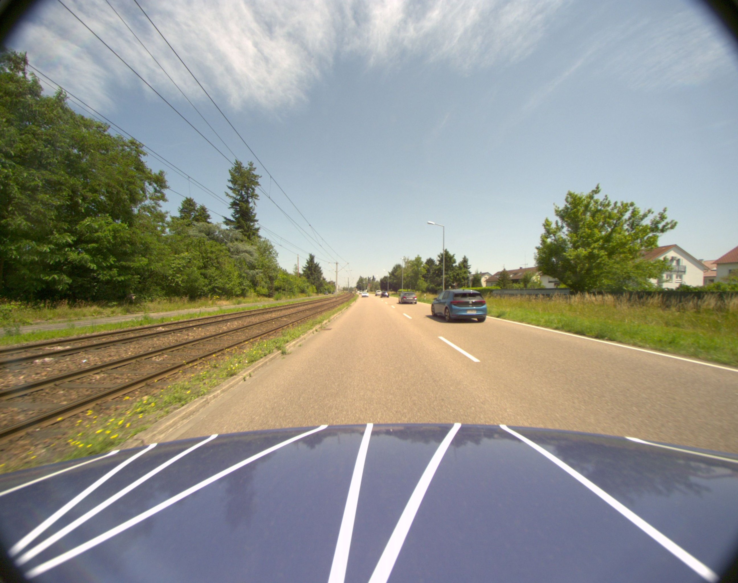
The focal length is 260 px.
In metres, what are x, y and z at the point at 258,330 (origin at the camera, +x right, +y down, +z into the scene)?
(-4.97, 1.61, 11.50)

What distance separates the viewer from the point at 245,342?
8.90 meters

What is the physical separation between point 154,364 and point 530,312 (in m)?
18.2

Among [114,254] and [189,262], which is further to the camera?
[189,262]

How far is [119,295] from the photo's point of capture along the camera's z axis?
57.6ft

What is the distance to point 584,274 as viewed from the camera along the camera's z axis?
79.5ft

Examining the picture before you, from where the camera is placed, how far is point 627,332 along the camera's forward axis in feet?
29.0

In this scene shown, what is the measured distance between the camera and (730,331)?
25.2 feet

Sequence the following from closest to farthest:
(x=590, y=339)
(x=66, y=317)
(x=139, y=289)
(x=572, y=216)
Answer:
(x=590, y=339) → (x=66, y=317) → (x=139, y=289) → (x=572, y=216)

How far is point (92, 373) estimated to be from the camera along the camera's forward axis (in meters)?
5.37

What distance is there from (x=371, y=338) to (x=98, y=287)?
18.0 meters

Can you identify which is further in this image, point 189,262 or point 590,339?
point 189,262

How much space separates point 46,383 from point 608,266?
99.8ft

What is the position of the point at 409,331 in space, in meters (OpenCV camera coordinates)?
(1.57, 1.50, 10.43)

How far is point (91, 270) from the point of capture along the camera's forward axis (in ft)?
50.6

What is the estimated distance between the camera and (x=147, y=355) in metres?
6.85

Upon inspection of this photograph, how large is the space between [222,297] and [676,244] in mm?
71060

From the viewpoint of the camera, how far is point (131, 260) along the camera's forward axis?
1695 cm

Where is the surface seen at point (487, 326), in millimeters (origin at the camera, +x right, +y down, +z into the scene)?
(5225, 1409, 11588)

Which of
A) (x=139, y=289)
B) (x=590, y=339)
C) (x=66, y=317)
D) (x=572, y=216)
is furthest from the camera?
(x=572, y=216)

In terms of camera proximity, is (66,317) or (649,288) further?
(649,288)

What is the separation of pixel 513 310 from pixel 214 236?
129 feet

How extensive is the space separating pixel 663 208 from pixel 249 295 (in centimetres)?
4396
